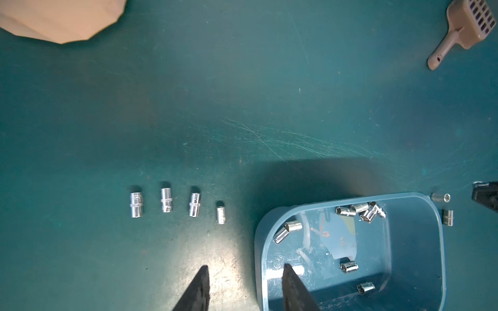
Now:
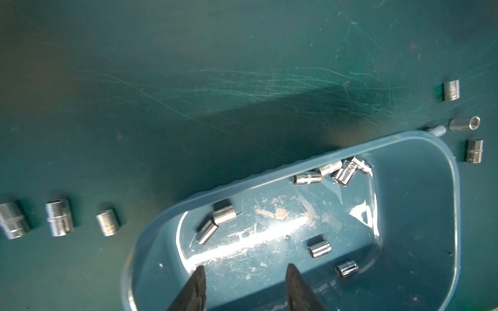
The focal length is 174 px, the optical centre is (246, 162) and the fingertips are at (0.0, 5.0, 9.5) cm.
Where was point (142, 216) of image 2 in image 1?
[240, 215]
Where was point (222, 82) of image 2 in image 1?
[303, 142]
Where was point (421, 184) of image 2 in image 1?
[419, 229]
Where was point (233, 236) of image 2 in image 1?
[293, 243]
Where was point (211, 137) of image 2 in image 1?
[291, 173]
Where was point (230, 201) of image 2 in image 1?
[296, 217]
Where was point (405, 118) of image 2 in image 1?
[404, 186]
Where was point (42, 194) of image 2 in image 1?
[185, 187]
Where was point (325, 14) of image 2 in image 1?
[362, 117]
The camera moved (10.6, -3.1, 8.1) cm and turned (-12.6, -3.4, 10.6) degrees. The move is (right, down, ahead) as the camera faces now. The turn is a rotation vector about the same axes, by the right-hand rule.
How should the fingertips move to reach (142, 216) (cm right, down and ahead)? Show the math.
Same point in image 1: (240, 215)
Lens distortion: small
With the camera's turn undone = (240, 215) rotated by (12.6, 3.4, -10.6) degrees = (256, 175)
Disparity in x = 256 - 142 = 114 px
Pixels from centre = 256 - 246 = 10 px
Depth = (focal length · move right - pixels from centre · move ahead) / disparity = (174 · 10.6 - 10 · 8.1) / 114 = (1844.4 - 81) / 114 = 1763.4 / 114 = 15.5 cm
Right of the camera ≈ -9.3 cm
Down from the camera ≈ 4.4 cm
Offset = (right, down, depth) - fingertips = (-9.3, 4.4, 15.5) - (0.0, 5.0, 9.5) = (-9.3, -0.6, 6.0) cm
Between the fingers? no
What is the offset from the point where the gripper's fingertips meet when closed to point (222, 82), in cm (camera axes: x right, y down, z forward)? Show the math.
Same point in image 1: (303, 142)
Lens distortion: small
With the camera's turn undone = (303, 142) rotated by (12.6, 3.4, -10.6) degrees = (310, 89)
Disparity in x = 310 - 222 = 88 px
Pixels from centre = 310 - 246 = 64 px
Depth = (focal length · move right - pixels from centre · move ahead) / disparity = (174 · 10.6 - 64 · 8.1) / 88 = (1844.4 - 518.4) / 88 = 1326 / 88 = 15.1 cm
Right of the camera ≈ -2.1 cm
Down from the camera ≈ -6.5 cm
Offset = (right, down, depth) - fingertips = (-2.1, -6.5, 15.1) - (0.0, 5.0, 9.5) = (-2.1, -11.5, 5.6) cm
Between the fingers? no
